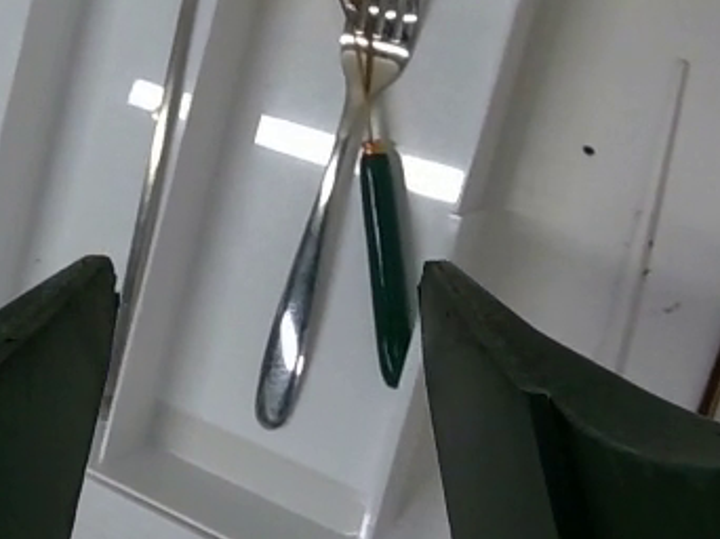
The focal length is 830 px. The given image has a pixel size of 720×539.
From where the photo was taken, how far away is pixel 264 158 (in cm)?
31.0

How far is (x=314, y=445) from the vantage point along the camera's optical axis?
31.5 cm

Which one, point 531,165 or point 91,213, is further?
point 91,213

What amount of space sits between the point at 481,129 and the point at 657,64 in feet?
0.216

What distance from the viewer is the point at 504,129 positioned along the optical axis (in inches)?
11.22

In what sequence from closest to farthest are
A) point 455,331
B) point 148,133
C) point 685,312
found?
point 455,331 → point 685,312 → point 148,133

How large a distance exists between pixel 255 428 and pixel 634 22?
0.199m

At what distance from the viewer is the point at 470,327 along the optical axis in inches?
4.34

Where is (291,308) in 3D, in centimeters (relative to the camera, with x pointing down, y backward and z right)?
(1.4, -30.9, -2.6)

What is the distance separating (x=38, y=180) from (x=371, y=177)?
149mm

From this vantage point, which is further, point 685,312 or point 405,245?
point 405,245

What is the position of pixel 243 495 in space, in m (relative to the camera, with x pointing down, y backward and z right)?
(0.085, -0.321, -0.045)

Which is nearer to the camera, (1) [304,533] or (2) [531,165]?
(2) [531,165]

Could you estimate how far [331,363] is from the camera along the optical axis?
310 mm

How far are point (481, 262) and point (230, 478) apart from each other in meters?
0.129

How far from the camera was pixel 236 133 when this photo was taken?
1.025 ft

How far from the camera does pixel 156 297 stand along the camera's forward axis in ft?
1.044

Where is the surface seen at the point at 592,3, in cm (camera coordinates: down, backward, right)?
(-8.8, -27.2, 7.7)

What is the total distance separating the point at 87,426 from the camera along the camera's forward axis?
132mm

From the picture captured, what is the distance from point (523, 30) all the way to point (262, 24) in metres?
0.099

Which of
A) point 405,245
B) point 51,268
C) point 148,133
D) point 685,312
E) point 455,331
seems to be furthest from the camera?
point 51,268

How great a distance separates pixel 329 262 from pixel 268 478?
8.7cm

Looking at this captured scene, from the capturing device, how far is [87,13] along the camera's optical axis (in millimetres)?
328
